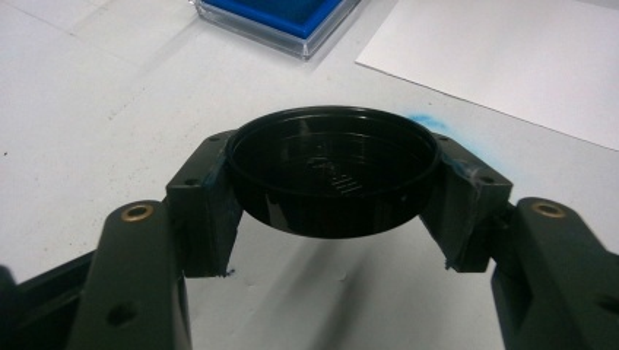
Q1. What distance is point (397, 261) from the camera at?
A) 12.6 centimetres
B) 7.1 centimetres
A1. A) 12.6 centimetres

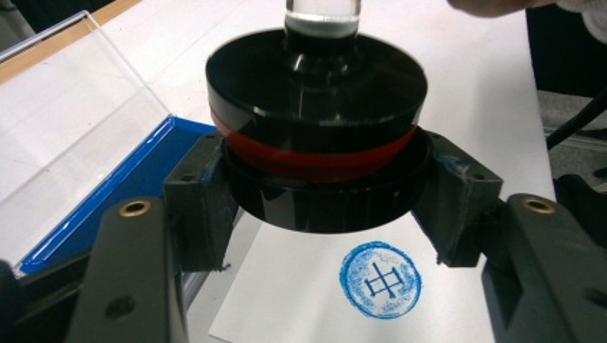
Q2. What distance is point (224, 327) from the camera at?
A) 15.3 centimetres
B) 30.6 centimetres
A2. A) 15.3 centimetres

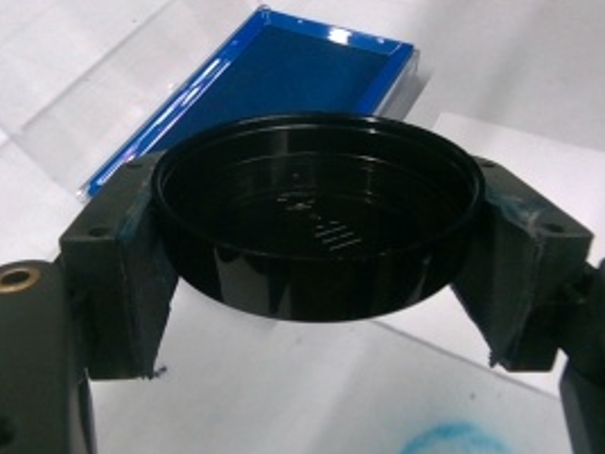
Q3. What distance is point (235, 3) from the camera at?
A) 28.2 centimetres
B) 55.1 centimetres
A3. A) 28.2 centimetres

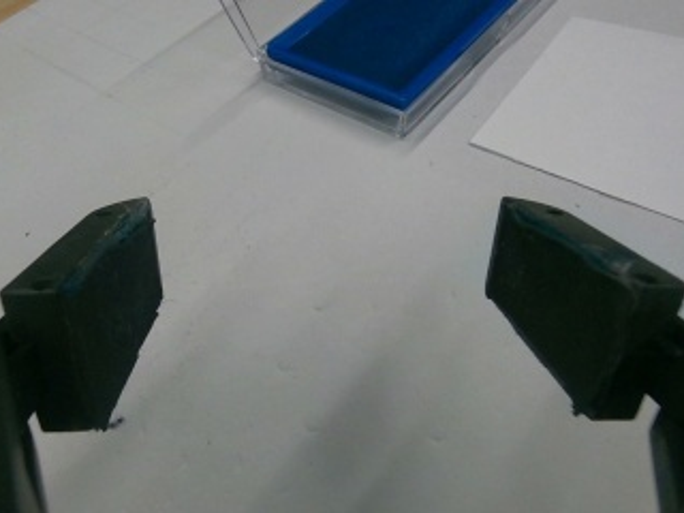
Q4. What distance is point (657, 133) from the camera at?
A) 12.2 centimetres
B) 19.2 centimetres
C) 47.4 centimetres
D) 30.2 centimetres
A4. B) 19.2 centimetres

